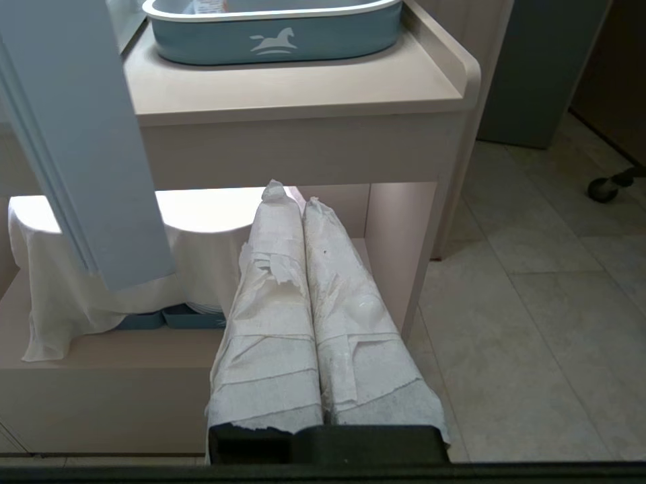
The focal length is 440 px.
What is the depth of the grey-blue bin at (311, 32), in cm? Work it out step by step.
True size ≈ 31.3 cm
Edge pixels: (153, 32), (398, 32)
Apparent size = 398 - 153 = 245 px
Distance from the camera = focal length * true size / apparent size = 440 * 31.3 / 245 = 56.2 cm
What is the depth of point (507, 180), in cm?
175.9
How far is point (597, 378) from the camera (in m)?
1.168
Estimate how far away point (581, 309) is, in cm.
131.9
